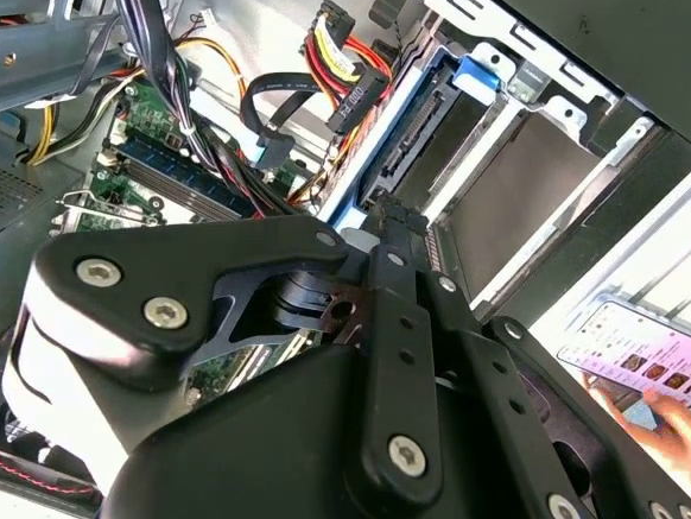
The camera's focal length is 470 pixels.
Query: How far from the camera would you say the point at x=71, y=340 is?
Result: 70 millimetres.
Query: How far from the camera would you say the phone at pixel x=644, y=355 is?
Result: 418 millimetres.
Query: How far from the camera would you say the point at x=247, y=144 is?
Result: 169 millimetres.
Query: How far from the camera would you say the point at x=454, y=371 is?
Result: 97 millimetres.
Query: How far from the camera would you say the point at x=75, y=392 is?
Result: 70 millimetres.
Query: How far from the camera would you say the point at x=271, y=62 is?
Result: 326 millimetres.
